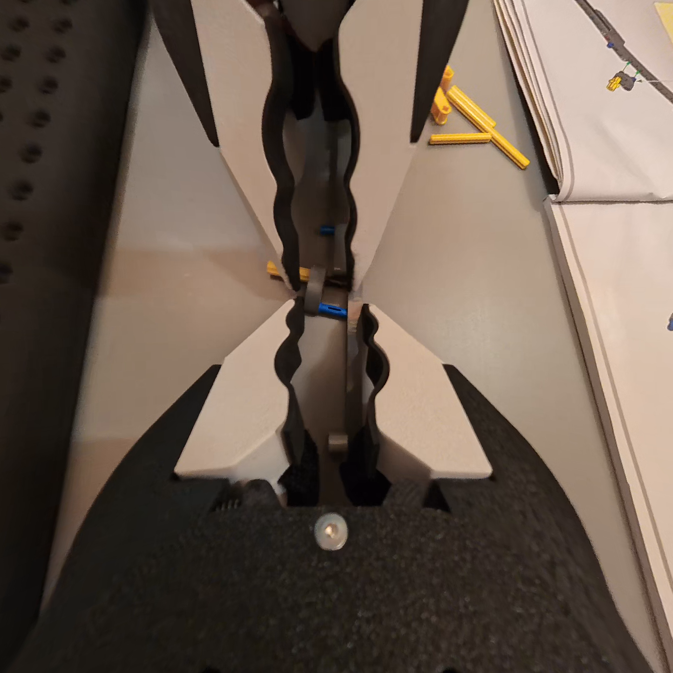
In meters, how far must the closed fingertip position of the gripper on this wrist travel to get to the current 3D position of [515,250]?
0.113

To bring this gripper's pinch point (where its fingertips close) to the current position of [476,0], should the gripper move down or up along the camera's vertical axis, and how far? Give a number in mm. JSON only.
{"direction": "up", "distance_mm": 234}

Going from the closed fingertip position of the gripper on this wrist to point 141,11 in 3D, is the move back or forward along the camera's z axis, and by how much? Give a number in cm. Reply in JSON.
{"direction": "forward", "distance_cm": 3.5}

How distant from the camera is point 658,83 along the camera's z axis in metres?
0.191

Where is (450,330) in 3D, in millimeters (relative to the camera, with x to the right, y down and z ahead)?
(63, -3, 154)

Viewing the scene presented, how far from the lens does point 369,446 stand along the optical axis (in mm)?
74

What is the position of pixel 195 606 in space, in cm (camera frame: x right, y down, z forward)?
(-2.1, 4.0, 4.1)

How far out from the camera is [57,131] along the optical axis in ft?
0.478

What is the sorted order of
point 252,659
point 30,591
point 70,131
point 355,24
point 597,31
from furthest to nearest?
point 597,31, point 70,131, point 30,591, point 355,24, point 252,659

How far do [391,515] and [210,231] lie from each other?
0.164 meters

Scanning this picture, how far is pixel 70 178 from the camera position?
0.472ft

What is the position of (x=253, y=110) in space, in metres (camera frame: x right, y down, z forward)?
(-0.029, -0.079, 0.099)

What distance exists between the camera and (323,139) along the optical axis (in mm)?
177

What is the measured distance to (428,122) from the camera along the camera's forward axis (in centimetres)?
18.4

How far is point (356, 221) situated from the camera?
0.116 meters

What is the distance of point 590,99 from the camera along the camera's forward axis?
0.185m

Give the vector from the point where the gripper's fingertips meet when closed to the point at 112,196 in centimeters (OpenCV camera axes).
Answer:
(-12.7, -6.5, 0.8)

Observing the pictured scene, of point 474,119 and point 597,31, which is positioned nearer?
point 474,119

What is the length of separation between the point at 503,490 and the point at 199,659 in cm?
5.8

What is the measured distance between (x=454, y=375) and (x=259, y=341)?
6.9 centimetres

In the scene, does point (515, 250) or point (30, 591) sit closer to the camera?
point (30, 591)

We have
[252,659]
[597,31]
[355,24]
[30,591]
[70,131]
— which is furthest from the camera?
[597,31]

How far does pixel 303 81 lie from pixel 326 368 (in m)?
0.159

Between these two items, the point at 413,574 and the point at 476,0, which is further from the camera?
the point at 476,0

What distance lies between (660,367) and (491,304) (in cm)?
9.2

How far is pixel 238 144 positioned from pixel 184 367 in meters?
0.103

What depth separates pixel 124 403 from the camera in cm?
13.8
